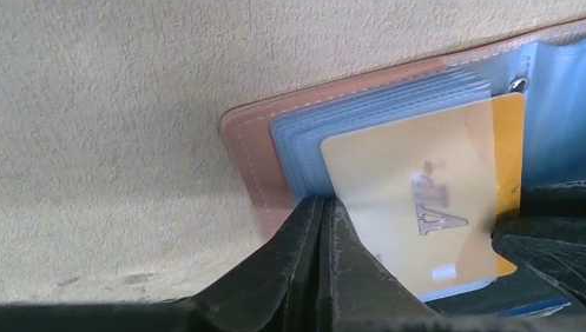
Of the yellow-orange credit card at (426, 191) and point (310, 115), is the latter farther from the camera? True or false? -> False
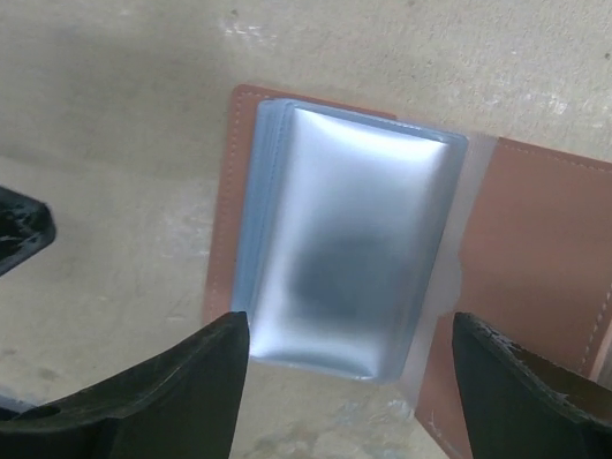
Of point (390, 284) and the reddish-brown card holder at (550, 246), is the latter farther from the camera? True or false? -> False
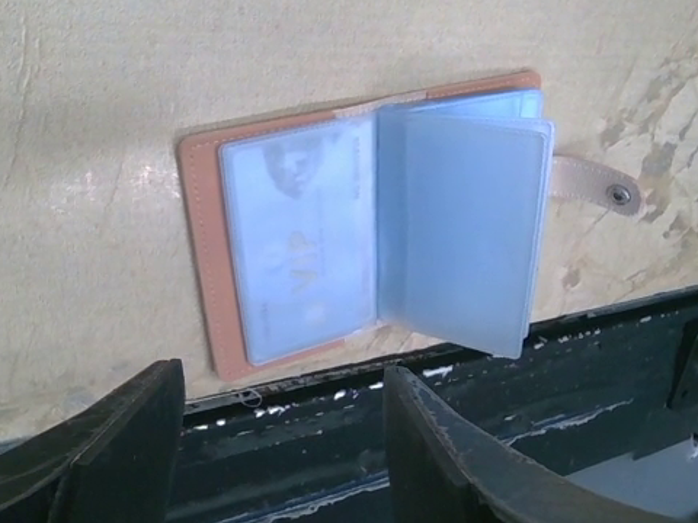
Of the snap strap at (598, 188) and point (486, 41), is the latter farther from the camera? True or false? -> False
